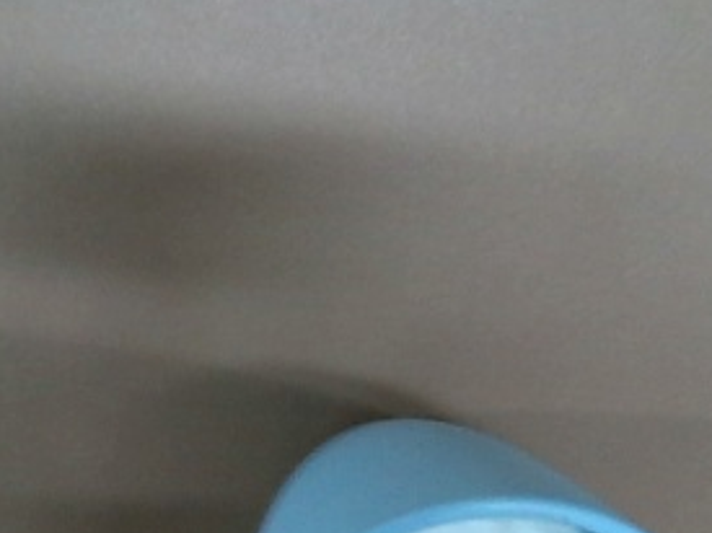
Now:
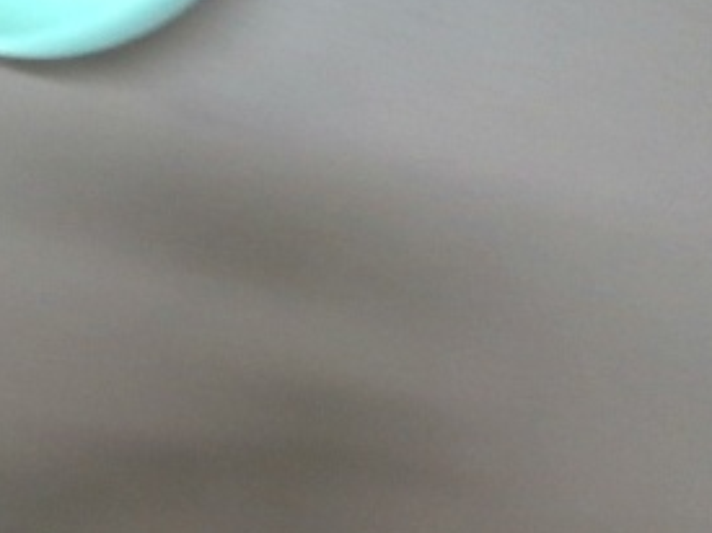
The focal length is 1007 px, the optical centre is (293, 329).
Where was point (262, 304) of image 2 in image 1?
out of view
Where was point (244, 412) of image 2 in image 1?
out of view
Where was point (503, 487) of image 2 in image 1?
out of view
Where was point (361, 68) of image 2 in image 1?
out of view
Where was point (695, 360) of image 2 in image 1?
out of view
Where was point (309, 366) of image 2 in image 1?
out of view
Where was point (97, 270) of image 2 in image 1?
out of view
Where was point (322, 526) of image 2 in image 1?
out of view
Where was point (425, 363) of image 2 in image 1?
out of view
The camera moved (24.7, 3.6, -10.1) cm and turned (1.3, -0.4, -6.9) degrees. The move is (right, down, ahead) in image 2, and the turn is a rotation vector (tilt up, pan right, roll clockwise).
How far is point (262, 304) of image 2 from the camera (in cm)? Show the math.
Match in image 1: out of view, so can't triangulate
Depth by eye ≈ 34.0 cm
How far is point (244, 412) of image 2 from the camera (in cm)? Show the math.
Match in image 1: out of view, so can't triangulate
Depth by eye ≈ 35.1 cm
